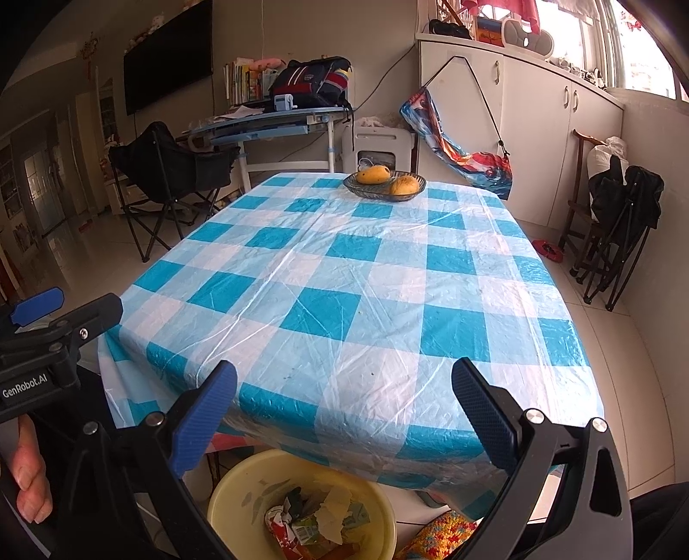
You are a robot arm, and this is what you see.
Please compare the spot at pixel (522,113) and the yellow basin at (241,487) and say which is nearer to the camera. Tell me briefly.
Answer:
Going with the yellow basin at (241,487).
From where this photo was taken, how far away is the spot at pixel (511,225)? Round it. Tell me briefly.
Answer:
It's roughly 0.35 m from the lens.
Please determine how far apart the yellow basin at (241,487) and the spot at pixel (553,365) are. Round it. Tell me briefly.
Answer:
About 0.37 m.
